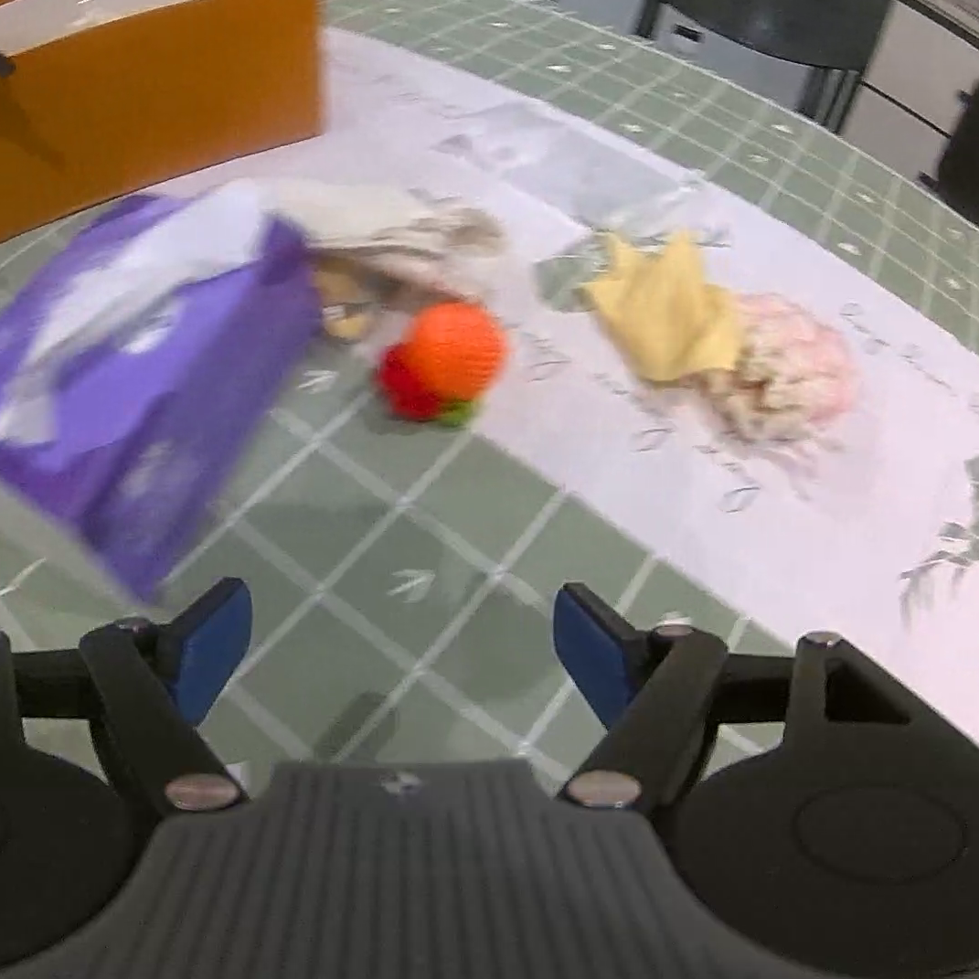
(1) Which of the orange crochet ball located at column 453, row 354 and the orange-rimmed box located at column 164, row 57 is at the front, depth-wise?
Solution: the orange crochet ball
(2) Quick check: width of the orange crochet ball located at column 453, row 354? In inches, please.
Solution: about 1.6 inches
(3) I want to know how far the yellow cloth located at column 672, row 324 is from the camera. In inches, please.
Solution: about 12.1 inches
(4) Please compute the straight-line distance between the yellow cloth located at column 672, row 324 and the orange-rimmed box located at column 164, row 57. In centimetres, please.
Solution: about 31.4 centimetres
